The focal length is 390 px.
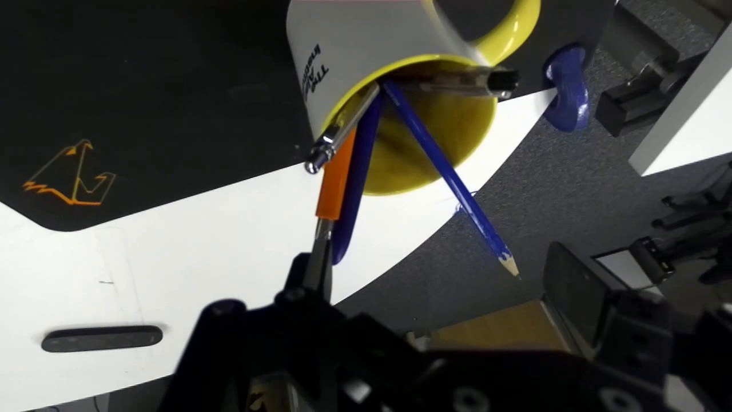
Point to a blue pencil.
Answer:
(437, 154)

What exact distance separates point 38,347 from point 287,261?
30.2 cm

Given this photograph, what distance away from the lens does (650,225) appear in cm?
282.1

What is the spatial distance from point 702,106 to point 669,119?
0.103ft

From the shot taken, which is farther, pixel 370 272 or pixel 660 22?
pixel 660 22

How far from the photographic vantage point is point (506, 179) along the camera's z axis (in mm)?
1821

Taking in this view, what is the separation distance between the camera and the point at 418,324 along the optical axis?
326.8 centimetres

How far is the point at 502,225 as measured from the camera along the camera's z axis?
2.193 meters

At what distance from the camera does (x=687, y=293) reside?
328.2 cm

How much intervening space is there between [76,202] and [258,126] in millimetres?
144

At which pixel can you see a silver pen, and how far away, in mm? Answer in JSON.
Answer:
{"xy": [340, 131], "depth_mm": 150}

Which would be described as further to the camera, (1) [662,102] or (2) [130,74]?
(1) [662,102]

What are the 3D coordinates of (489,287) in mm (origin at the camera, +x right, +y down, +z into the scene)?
(980, 620, 2956)

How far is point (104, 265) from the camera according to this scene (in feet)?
1.158

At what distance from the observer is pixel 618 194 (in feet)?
7.400

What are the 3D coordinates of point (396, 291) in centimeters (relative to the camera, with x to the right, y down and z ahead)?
(23.5, 56.4, 256.2)

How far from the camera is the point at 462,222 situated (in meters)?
2.044

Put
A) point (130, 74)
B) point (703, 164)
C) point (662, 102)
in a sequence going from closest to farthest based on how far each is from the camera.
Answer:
point (130, 74) < point (662, 102) < point (703, 164)

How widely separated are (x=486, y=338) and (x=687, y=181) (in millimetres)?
1907
